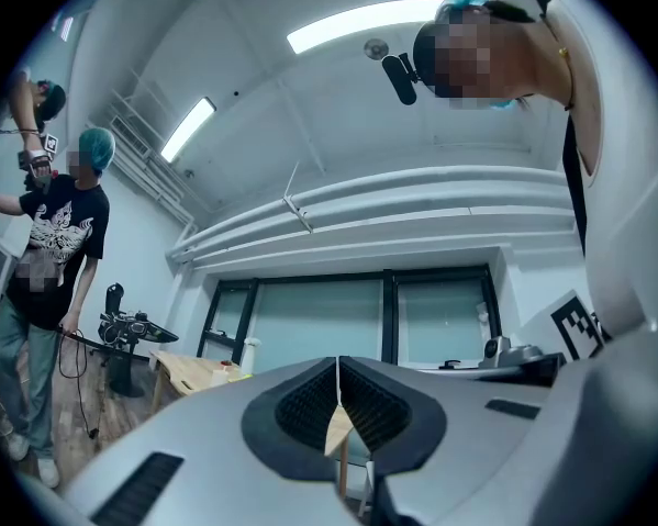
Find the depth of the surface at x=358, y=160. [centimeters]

About 189.6cm.

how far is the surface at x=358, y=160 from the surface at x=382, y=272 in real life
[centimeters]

Roughly 145.1cm in a straight line.

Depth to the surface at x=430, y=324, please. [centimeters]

I'd estimate 115.2cm.

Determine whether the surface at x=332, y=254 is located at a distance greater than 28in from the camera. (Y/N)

Y.

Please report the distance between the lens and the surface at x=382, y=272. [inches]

It's 58.2in away.

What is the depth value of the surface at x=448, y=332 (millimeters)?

It's 1062mm away.

